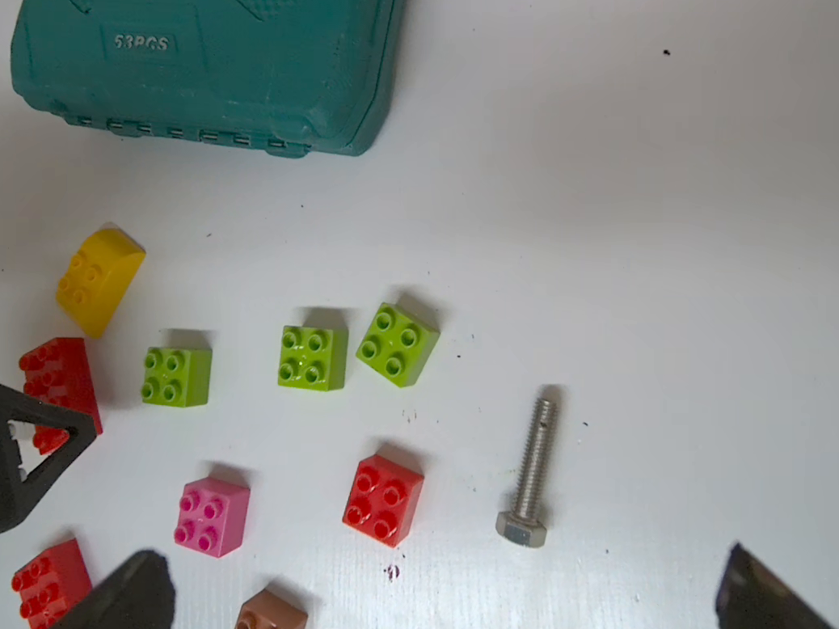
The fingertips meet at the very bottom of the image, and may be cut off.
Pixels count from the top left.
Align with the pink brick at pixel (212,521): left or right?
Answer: Left
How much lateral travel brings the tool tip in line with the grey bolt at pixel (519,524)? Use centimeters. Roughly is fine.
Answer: 4 centimeters right
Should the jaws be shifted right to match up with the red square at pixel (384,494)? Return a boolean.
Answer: False
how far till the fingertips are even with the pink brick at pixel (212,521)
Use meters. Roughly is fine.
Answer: Roughly 0.15 meters
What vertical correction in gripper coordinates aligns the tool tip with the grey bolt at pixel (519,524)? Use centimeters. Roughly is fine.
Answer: 13 centimeters down
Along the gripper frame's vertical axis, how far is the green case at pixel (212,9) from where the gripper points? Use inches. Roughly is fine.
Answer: 3 inches up
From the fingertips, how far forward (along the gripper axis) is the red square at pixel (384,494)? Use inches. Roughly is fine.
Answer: Roughly 5 inches
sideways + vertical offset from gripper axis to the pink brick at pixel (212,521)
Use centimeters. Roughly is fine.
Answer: 13 centimeters left, 16 centimeters down
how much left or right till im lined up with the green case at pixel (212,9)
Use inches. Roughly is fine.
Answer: 5 inches left
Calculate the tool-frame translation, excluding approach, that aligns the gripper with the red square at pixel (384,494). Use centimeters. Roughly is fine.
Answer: 3 centimeters left, 12 centimeters down
